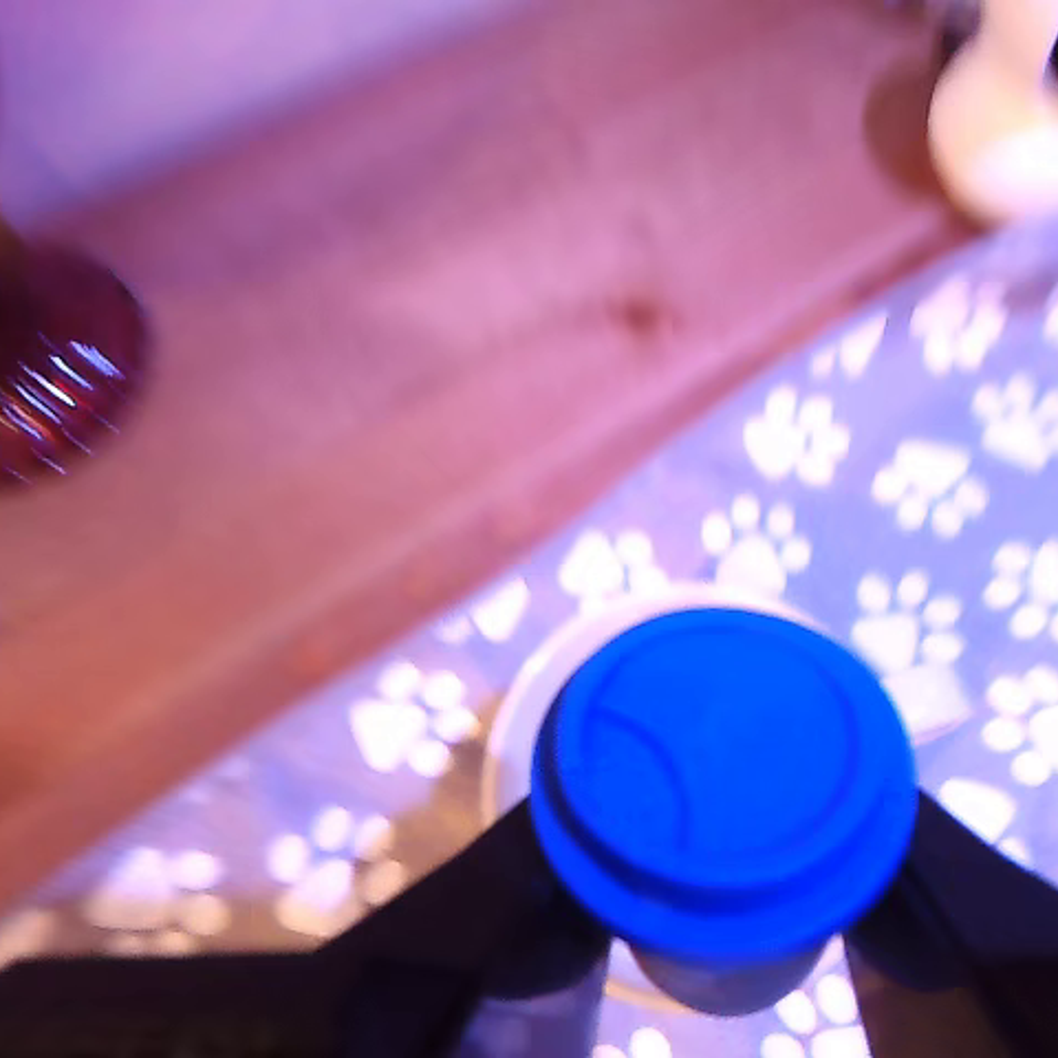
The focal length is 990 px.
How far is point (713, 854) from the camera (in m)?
0.080
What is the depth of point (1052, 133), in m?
0.321
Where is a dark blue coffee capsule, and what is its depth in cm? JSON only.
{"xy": [724, 783], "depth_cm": 8.4}
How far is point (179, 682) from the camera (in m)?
0.279
